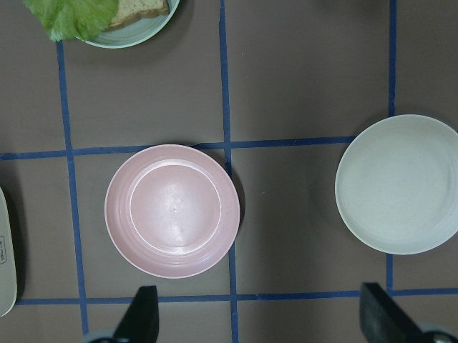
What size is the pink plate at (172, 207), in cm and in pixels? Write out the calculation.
Actual size: about 20.5 cm
Edge pixels: (123, 163), (220, 259)
Size in pixels = sqrt((220 - 123)^2 + (259 - 163)^2) = 136 px
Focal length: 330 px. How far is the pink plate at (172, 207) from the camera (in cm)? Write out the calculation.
Distance from the camera = focal length * actual size / size in pixels = 330 * 20.5 / 136 = 49.7 cm
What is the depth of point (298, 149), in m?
0.499
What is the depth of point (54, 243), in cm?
52.8
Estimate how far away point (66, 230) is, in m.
0.525
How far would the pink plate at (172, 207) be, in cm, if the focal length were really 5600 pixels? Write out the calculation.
Distance from the camera = focal length * actual size / size in pixels = 5600 * 20.5 / 136 = 844.1 cm
